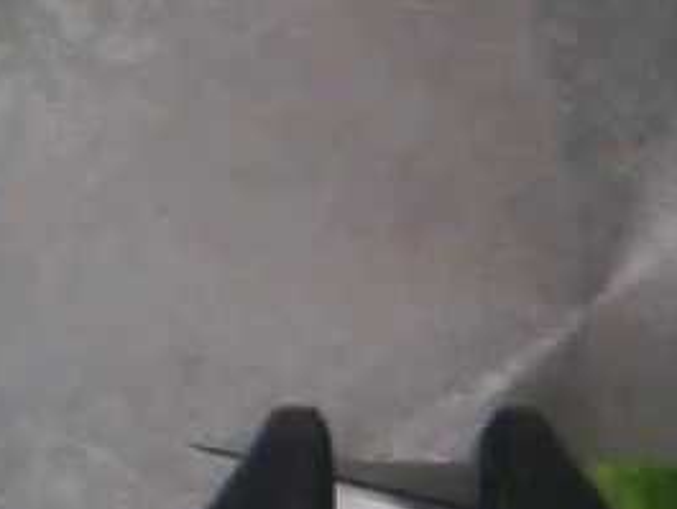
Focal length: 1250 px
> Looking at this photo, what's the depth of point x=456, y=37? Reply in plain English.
The depth of point x=456, y=37 is 20.0 cm.
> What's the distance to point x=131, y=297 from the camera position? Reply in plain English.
Relative to the camera, point x=131, y=297 sits at a depth of 19.4 cm.
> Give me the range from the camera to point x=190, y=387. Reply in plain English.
Measured from the camera, point x=190, y=387 is 18.9 cm away.
